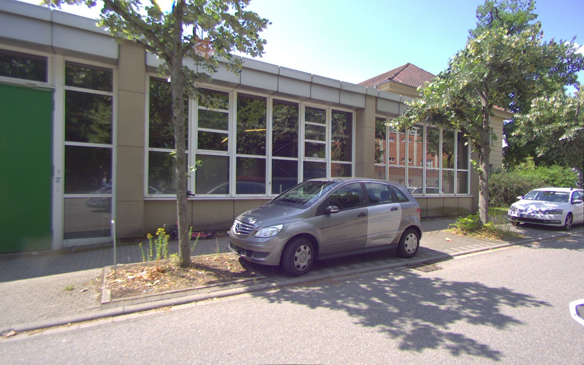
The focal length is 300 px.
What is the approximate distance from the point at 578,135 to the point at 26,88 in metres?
20.8

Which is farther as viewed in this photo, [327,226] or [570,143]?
[570,143]

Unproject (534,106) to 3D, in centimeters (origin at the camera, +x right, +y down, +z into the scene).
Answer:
(1168, -364, 1457)

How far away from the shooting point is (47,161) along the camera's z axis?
6.66m

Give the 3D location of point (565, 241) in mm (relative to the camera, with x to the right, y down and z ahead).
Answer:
(7519, 1524, 8295)

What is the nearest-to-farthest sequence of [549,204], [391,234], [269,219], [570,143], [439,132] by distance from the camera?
1. [269,219]
2. [391,234]
3. [549,204]
4. [439,132]
5. [570,143]

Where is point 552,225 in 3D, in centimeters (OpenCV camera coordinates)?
(951, 146, 1104)

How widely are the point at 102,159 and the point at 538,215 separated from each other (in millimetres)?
13828

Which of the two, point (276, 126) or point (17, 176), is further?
point (276, 126)

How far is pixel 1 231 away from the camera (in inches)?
247

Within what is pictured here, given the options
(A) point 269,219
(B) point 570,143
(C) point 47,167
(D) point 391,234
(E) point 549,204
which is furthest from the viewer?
(B) point 570,143

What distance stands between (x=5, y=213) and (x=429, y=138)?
58.7ft

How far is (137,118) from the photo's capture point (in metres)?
7.12

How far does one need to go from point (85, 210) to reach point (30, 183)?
4.20ft

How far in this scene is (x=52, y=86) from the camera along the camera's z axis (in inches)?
260

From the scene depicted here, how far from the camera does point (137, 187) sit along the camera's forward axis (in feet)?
23.4

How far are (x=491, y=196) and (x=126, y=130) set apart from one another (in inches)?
786

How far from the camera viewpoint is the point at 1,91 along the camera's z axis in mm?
6218

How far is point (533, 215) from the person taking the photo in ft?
35.3

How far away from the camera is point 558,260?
241 inches

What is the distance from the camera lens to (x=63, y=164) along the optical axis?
6833mm

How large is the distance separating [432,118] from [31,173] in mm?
10078

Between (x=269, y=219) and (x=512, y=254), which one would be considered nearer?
(x=269, y=219)
